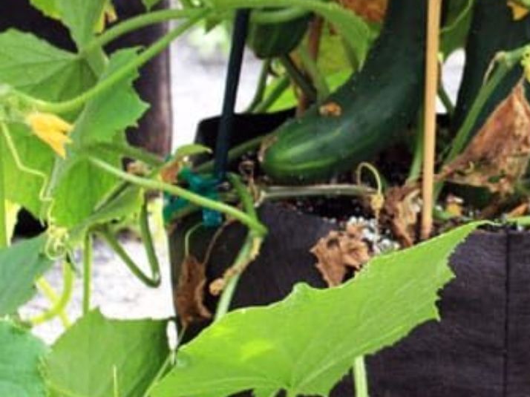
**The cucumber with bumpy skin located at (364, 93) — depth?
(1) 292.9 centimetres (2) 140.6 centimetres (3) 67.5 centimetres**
2

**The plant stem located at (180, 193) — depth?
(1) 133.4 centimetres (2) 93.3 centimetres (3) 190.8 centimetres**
1

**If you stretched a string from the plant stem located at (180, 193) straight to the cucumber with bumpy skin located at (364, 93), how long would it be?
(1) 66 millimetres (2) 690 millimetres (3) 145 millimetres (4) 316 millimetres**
3

